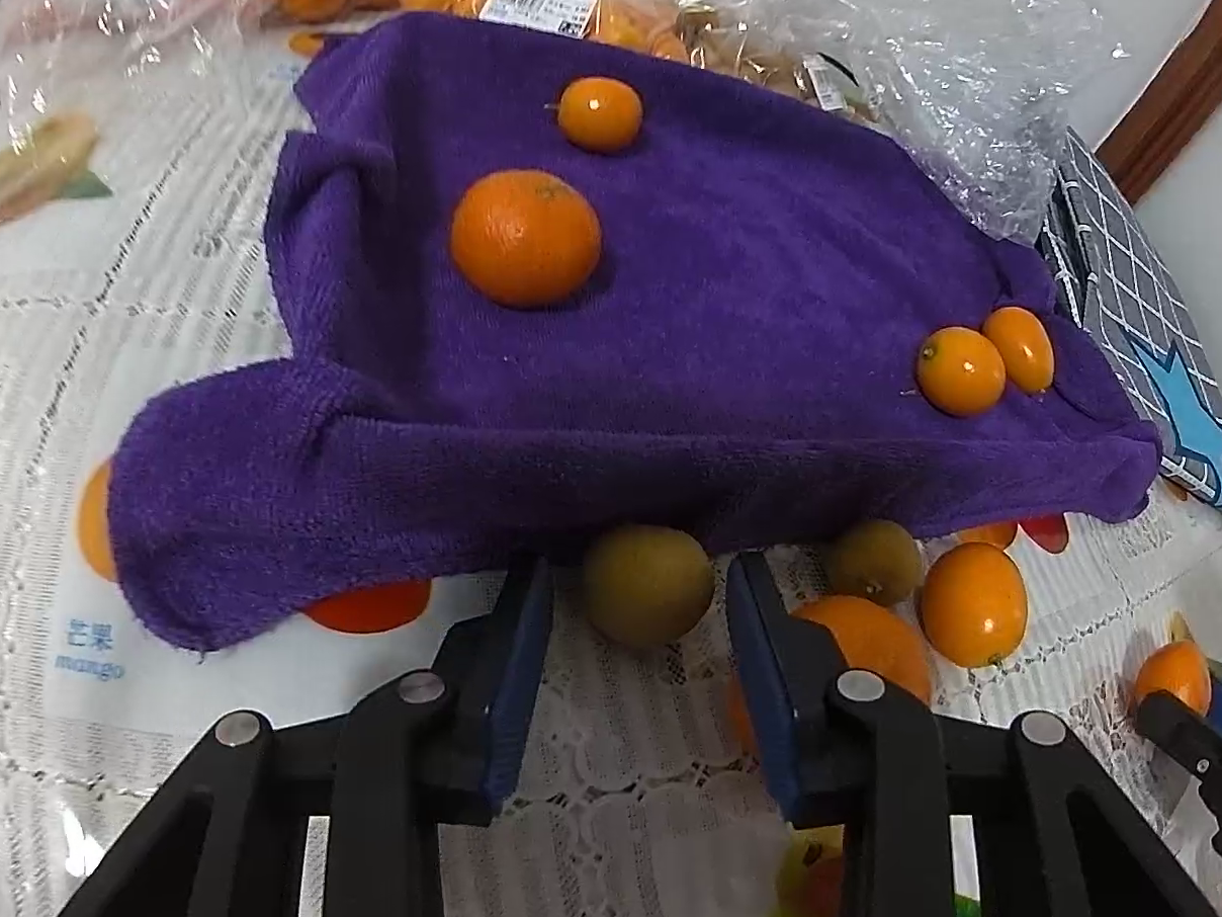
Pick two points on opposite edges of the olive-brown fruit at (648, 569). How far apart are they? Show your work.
True size ≈ 2.5 cm
Edge pixels: (645, 648), (650, 526)
Apparent size = √((650 − 645)² + (648 − 526)²) = 122 px
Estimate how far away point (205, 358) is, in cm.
12.9
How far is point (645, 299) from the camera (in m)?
0.193
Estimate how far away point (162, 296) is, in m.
0.133
